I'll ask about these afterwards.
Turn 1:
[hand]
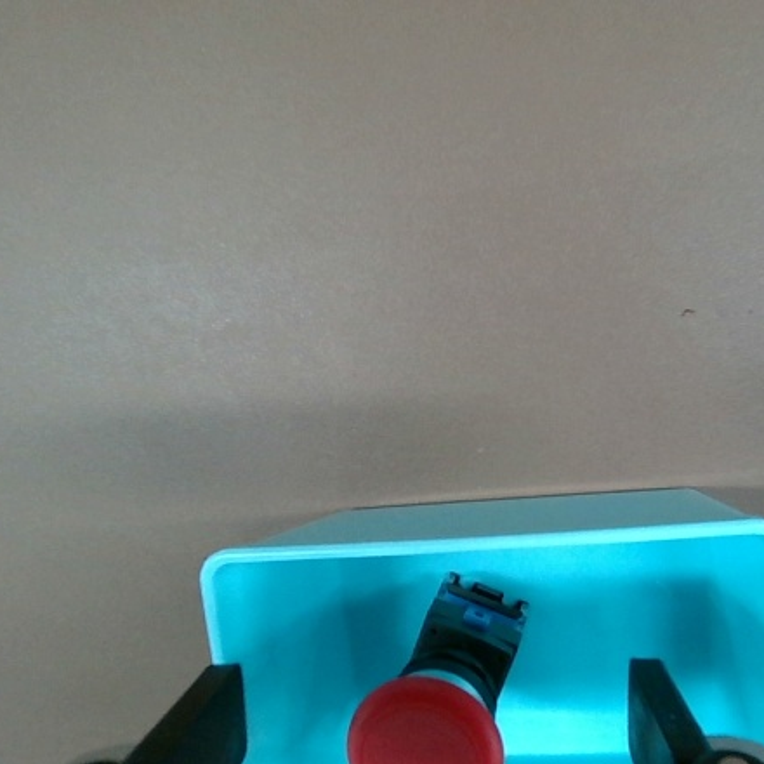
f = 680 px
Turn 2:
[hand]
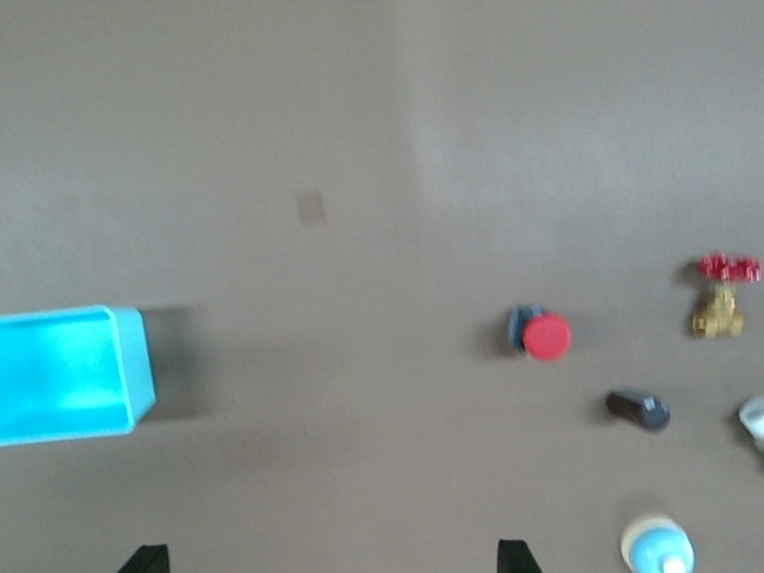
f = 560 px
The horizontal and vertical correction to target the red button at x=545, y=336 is 15cm to the right and 4cm up.
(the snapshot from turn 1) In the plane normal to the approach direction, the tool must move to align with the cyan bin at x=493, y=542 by 1cm to the right and 3cm up.
